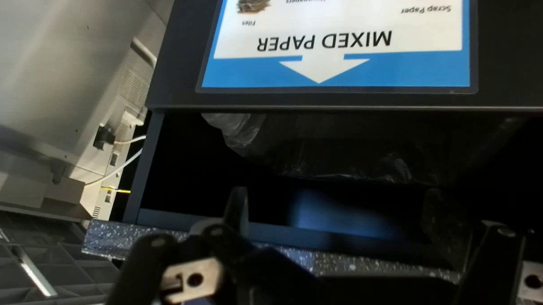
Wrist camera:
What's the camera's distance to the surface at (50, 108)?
About 0.645 m.
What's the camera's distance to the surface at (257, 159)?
About 0.633 m.
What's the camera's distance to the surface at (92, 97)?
About 0.735 m.
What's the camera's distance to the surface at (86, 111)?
About 0.722 m.
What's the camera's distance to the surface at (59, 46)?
About 0.661 m.
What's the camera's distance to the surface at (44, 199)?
About 0.558 m.
